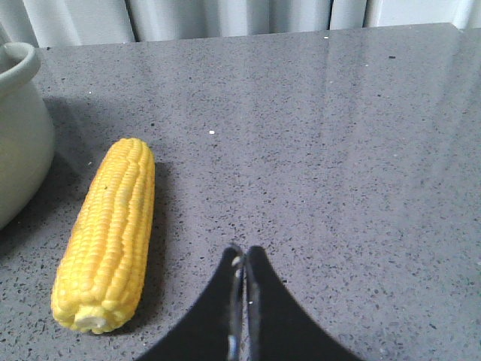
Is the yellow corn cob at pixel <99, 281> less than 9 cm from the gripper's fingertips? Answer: no
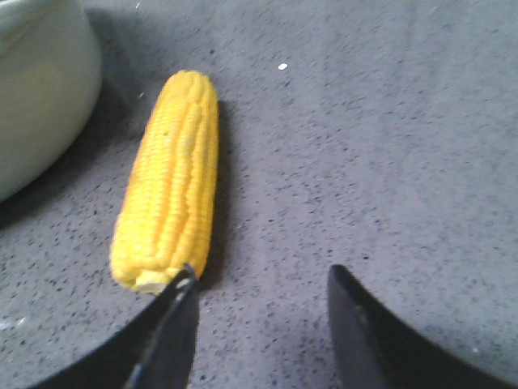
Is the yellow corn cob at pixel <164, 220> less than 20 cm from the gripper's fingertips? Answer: yes
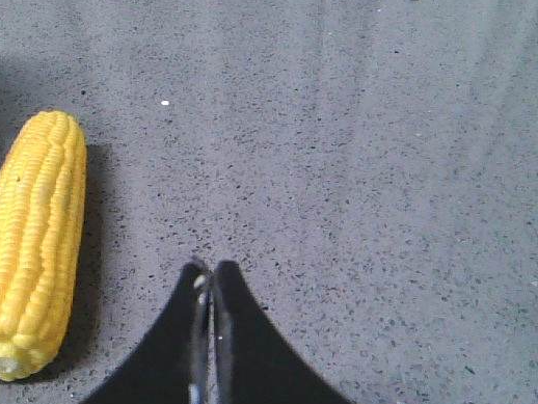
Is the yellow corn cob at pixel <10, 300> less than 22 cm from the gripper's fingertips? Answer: yes
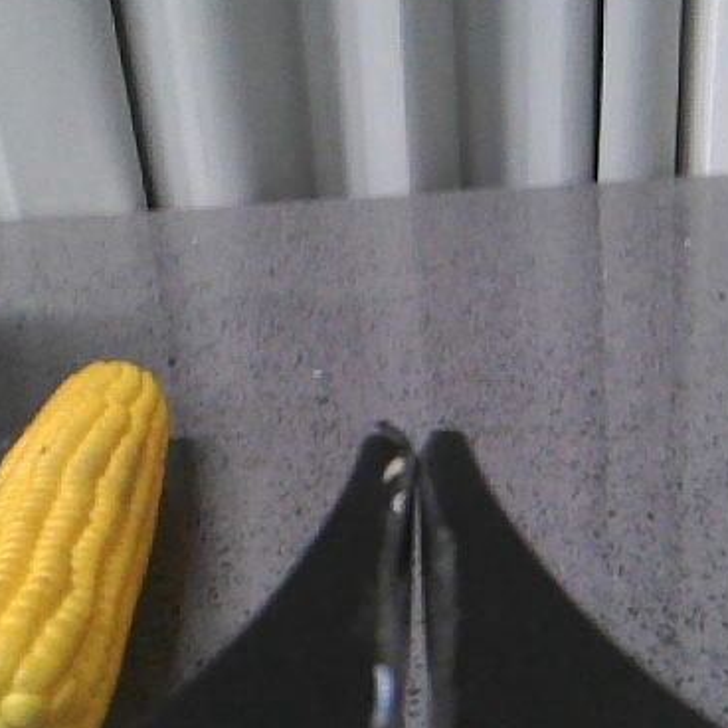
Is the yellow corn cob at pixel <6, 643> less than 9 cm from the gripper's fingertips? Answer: no
